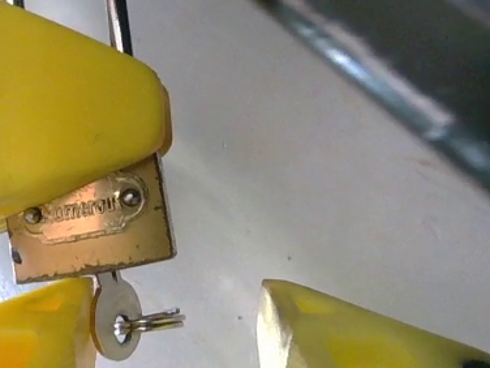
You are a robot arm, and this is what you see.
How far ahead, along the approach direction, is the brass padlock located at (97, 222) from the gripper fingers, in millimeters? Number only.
5
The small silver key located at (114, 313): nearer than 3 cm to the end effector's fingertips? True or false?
true
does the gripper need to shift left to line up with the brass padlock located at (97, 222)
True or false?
true
